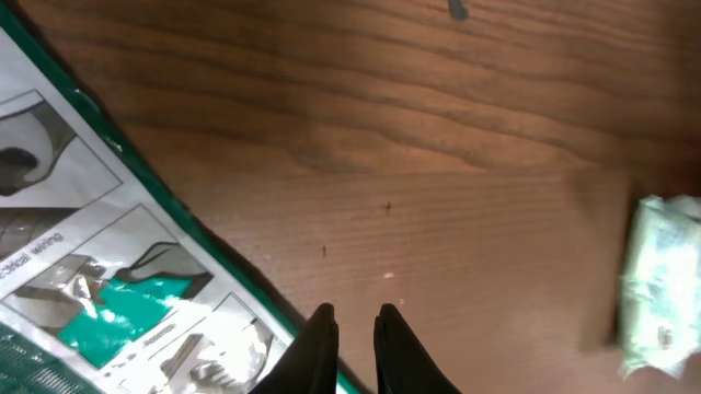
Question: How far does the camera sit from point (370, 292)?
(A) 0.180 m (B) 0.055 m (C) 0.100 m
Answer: A

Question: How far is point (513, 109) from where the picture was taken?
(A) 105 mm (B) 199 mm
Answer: B

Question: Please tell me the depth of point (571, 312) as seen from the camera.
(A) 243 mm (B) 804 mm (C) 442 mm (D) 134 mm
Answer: A

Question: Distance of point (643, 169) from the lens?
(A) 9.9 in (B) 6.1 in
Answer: A

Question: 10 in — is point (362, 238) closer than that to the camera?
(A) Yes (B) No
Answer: A

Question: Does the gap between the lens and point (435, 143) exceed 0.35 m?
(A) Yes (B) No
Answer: B

